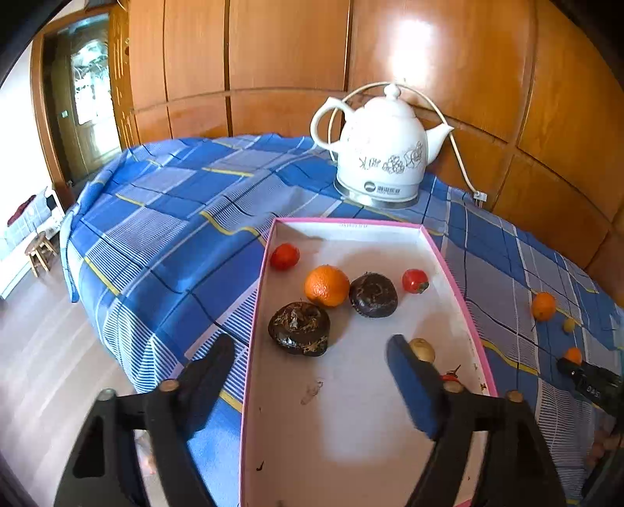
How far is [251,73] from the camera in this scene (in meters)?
0.478

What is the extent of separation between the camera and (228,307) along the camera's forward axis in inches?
8.67

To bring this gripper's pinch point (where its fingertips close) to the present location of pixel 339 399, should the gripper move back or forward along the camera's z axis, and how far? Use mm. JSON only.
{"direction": "forward", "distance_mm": 31}

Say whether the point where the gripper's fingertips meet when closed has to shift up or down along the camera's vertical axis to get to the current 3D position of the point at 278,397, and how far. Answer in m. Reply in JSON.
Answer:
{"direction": "down", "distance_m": 0.060}

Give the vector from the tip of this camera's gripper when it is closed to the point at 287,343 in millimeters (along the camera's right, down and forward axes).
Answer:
(-17, 19, 42)

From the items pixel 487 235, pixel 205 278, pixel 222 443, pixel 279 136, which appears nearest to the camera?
pixel 222 443

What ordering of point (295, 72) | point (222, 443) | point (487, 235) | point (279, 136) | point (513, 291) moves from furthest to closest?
point (279, 136) → point (295, 72) → point (487, 235) → point (513, 291) → point (222, 443)

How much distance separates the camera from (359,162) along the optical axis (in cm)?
32.6

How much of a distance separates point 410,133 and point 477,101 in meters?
0.234

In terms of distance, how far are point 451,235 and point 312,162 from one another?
0.298 m

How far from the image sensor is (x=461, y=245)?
30.0 cm

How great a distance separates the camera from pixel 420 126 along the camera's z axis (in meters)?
0.293

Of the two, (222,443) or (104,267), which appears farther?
(104,267)

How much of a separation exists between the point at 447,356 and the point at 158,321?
0.278 m

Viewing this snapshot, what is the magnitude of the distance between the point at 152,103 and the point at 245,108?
0.591m

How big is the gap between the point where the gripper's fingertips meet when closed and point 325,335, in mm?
54

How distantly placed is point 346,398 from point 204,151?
0.653 m

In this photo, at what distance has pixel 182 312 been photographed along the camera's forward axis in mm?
186

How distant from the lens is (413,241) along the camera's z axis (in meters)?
0.284

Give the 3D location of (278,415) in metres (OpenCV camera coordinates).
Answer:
(-0.023, 0.105, 0.151)

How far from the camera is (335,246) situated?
28.3 centimetres

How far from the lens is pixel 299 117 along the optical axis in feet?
1.740

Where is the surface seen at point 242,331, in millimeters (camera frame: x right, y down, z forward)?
(-60, 53, 203)

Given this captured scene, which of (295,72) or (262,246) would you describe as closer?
(262,246)

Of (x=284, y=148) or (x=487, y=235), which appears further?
(x=284, y=148)

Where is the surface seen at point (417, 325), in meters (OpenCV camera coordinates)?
(0.102, 0.051, 0.208)

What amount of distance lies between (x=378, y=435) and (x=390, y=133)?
352 mm
